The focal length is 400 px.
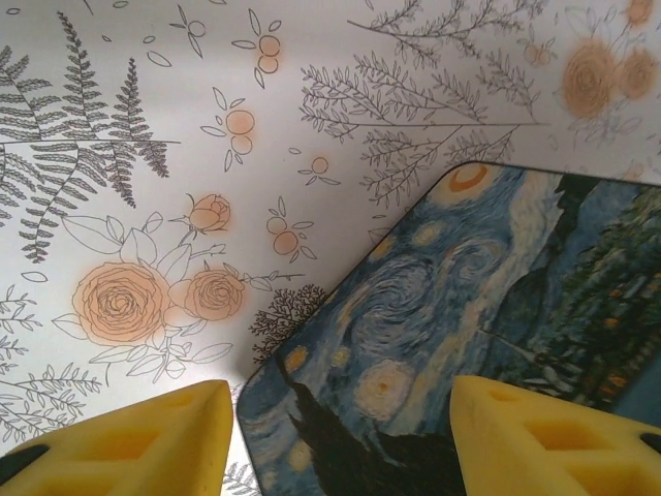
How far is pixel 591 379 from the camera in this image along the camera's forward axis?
114 mm

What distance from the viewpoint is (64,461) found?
60 mm

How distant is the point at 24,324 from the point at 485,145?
0.247 meters

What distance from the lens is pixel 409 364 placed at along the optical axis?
148 millimetres

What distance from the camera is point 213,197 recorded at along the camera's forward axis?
188 mm

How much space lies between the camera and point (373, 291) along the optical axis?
0.618ft

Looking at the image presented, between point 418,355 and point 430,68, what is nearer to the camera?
point 418,355

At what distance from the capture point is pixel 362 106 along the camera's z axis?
203 millimetres

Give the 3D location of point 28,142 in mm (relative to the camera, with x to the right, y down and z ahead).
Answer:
(-123, -43, 161)

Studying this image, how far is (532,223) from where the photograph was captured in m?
0.154

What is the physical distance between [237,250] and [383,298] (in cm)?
7.5

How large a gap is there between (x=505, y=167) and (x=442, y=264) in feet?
0.197

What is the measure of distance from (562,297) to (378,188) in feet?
0.358

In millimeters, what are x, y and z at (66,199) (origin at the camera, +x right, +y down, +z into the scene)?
(-113, -21, 169)

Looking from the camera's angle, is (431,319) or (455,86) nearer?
(431,319)

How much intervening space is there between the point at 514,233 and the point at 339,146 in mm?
94

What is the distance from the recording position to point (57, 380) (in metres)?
0.182

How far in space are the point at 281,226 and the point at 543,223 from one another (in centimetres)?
11.7

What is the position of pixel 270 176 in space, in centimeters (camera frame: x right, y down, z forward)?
(-3.1, -3.5, 19.5)

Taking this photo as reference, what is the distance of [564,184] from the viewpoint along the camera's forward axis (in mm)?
157
